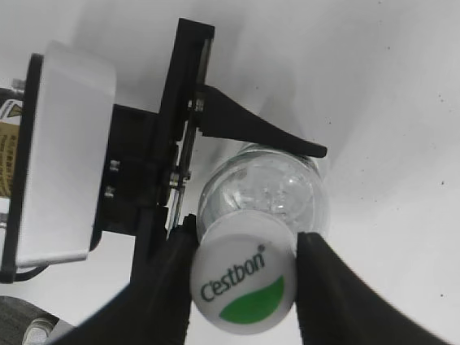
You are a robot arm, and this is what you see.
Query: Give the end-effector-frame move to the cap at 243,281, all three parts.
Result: 0.1 centimeters to the left, 0.1 centimeters down, 0.7 centimeters back
